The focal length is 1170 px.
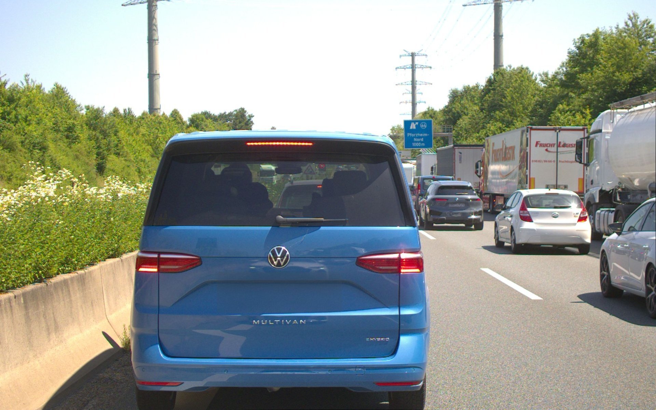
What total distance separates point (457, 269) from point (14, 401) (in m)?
14.9

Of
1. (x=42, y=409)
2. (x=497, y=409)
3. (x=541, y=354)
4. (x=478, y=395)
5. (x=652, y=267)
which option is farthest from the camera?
(x=652, y=267)

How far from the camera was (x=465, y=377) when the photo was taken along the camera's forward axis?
31.3ft

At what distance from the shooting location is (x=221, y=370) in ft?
22.7

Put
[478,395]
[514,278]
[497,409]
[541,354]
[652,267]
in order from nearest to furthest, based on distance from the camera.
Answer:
[497,409], [478,395], [541,354], [652,267], [514,278]

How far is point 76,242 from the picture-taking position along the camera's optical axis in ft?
31.4

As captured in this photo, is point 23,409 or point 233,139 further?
point 233,139

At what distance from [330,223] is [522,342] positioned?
5103 mm

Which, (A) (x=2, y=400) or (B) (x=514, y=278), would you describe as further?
(B) (x=514, y=278)

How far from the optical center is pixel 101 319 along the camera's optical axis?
393 inches

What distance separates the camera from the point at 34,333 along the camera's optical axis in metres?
7.94

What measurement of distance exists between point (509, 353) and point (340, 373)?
14.6 ft

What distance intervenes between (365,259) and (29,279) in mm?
2556

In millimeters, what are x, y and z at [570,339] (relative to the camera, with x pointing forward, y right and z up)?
(11899, 2483, -1396)

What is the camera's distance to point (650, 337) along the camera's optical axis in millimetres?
12147

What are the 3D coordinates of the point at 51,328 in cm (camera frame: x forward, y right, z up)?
(841, -197, -91)

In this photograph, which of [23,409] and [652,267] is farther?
[652,267]

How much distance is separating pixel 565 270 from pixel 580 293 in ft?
14.5

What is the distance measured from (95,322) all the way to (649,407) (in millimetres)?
4501

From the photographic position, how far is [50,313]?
8.42m

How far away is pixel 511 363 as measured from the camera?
10427mm

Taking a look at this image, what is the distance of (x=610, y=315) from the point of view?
47.6 ft

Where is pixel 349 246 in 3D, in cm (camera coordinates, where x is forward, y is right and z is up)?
(694, 14, -27)
